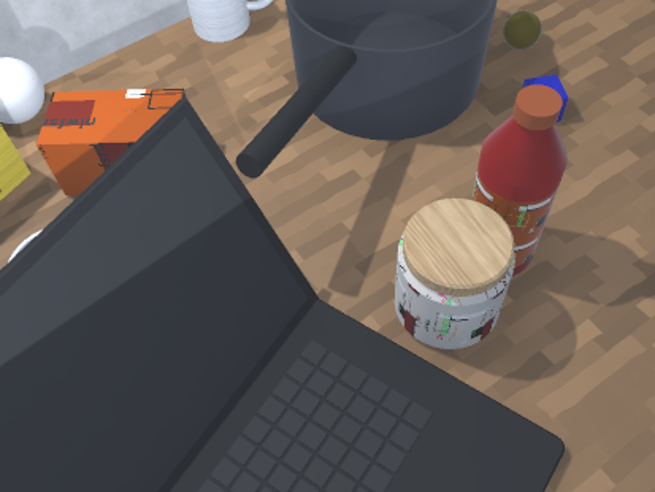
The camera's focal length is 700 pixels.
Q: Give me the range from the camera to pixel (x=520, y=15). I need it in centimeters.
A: 73.3
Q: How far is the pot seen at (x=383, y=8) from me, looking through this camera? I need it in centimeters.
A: 79.6
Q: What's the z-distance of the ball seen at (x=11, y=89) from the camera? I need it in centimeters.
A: 68.7
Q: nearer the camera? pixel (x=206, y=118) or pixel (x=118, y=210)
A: pixel (x=118, y=210)
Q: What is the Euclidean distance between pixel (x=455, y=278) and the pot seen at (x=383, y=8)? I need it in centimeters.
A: 42.0
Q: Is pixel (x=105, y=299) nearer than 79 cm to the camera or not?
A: yes
